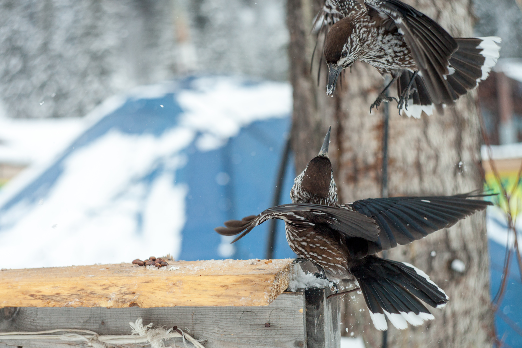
From the viewpoint of this photo, the perched bird at pixel x=363, y=239 is 23in away.
